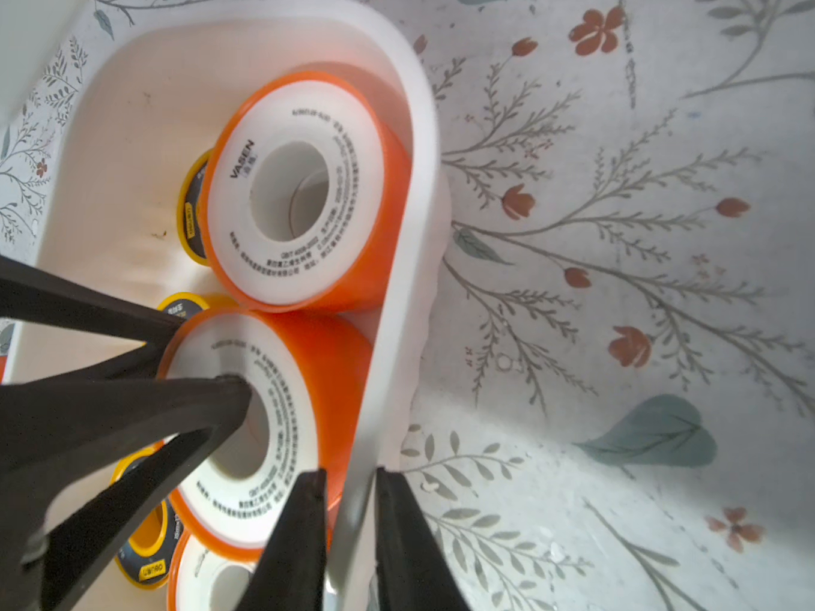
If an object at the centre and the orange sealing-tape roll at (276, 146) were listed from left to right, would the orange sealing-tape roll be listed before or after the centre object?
Before.

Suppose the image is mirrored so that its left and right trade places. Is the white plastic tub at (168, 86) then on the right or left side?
Right.

